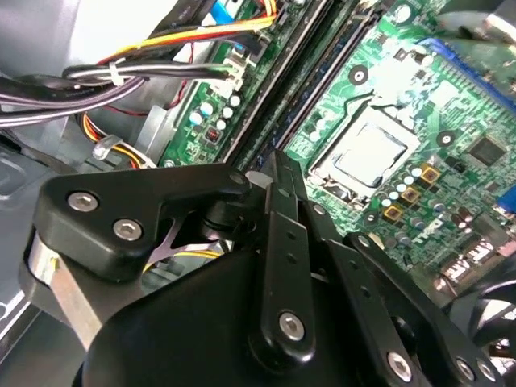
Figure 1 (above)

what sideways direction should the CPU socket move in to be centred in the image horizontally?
Left.
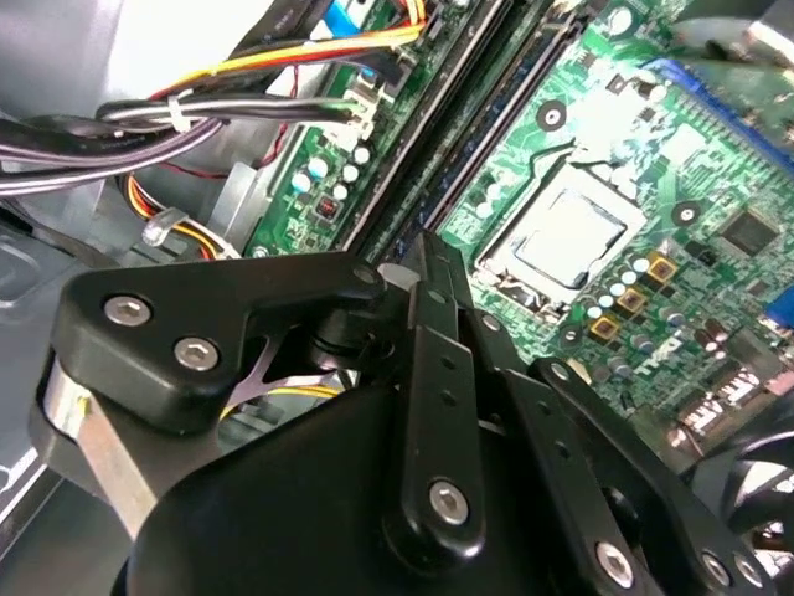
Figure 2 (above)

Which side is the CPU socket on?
Right.
